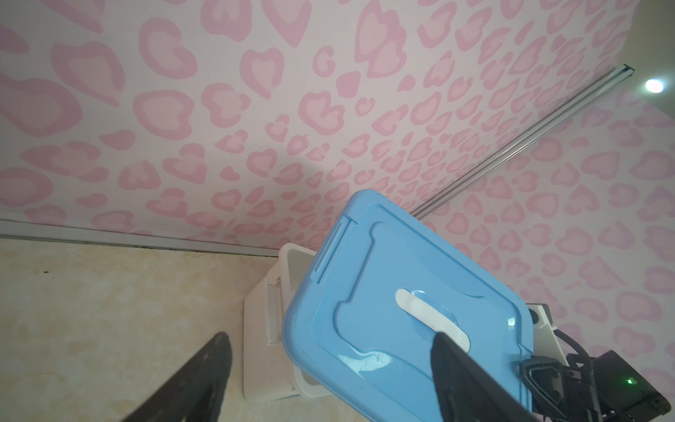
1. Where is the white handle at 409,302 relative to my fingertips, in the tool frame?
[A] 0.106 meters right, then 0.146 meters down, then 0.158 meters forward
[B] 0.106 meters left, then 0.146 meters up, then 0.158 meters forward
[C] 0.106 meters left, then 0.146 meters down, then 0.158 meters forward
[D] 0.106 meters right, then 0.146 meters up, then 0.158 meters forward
A
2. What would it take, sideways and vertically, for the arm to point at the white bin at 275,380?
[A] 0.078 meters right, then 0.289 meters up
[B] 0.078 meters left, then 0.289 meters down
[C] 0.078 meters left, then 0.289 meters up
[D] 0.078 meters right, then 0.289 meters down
B
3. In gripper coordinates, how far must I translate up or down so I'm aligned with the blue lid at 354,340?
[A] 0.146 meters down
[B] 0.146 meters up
A
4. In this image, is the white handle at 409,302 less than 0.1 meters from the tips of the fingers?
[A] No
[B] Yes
A
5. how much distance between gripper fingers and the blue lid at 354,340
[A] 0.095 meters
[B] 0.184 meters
B
